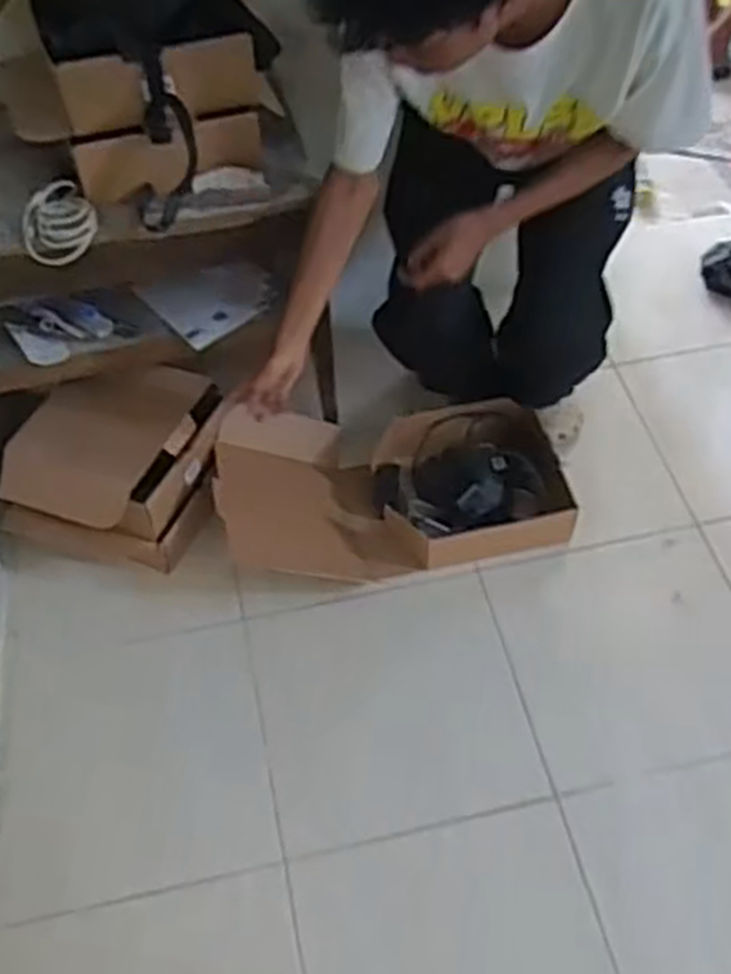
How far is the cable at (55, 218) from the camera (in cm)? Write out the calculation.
Edge pixels: (59, 179), (59, 267)
Real span ≈ 11.8 cm
Span in the image = 267 - 179 = 88 px
Focal length ≈ 980 px
Depth = focal length * real span / span in the image = 980 * 11.8 / 88 = 131.4 cm
